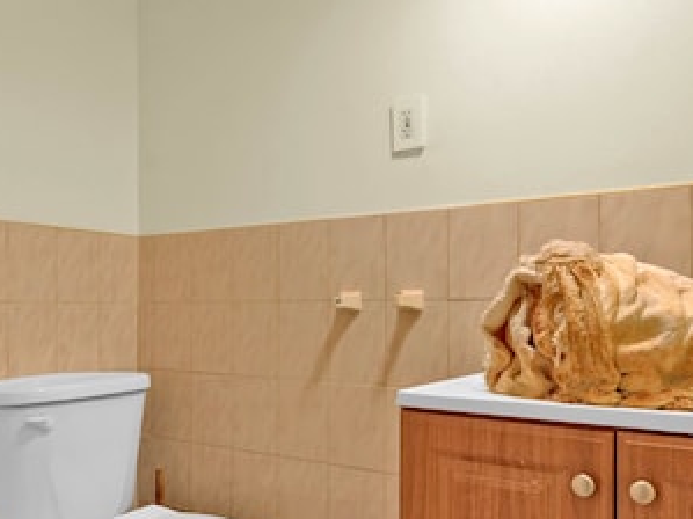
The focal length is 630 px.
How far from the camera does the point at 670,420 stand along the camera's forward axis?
87 cm

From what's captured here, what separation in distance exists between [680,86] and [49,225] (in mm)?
1490

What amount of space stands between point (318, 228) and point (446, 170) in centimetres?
34

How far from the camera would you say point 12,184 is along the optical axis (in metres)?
1.60

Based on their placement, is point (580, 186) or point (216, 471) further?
point (216, 471)

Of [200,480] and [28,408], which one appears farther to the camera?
[200,480]

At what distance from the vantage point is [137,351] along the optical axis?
1.92 m

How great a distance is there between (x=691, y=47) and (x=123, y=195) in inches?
57.4

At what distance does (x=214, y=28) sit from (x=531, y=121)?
0.97 m

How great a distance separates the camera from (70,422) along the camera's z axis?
4.72ft

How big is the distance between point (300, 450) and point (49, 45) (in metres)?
1.32

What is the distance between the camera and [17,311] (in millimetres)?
1563

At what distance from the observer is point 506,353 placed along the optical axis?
1.07m

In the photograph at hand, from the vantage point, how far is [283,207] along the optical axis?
172cm

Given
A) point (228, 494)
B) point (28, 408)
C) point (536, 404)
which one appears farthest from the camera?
point (228, 494)

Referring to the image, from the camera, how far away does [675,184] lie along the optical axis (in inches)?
52.0

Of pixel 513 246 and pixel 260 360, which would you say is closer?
pixel 513 246

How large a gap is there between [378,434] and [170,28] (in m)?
1.36

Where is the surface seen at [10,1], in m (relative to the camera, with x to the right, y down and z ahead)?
(-0.91, -0.69, 1.65)

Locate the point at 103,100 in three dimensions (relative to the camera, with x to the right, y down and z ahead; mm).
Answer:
(-749, -480, 1892)

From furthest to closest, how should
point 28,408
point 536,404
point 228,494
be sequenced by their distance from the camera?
point 228,494
point 28,408
point 536,404

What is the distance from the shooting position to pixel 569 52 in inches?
56.4

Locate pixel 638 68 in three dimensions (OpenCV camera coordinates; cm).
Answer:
(54, -36, 137)
